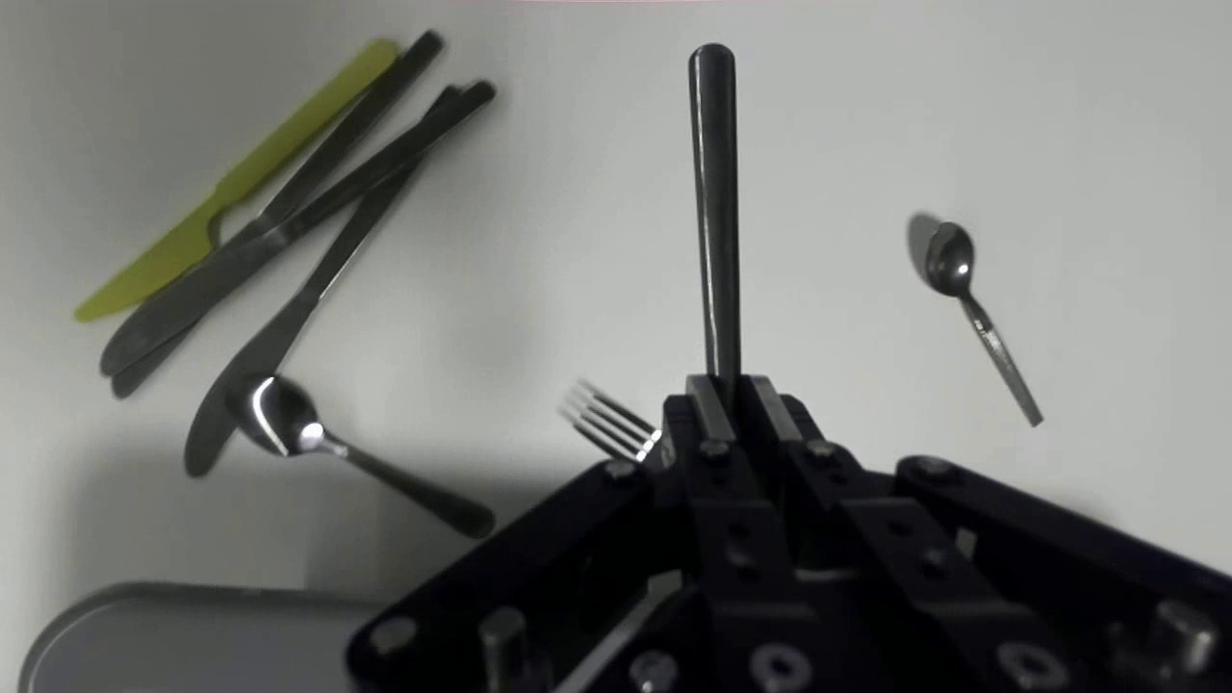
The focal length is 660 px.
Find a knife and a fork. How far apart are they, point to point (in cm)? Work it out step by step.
Knife: at (203, 287), depth ≈ 29.6 cm
Fork: at (622, 434), depth ≈ 33.4 cm
Offset in the image plane ≈ 20.2 cm
Depth offset = 33.4 - 29.6 = 3.8 cm
Distance = √(offset in the image plane² + depth offset²) = √(20.2² + 3.8²) = 20.6 cm
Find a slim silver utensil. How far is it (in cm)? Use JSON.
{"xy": [258, 359], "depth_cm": 30.3}
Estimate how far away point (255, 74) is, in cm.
29.5
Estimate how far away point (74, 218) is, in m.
0.287
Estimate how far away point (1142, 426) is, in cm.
38.8
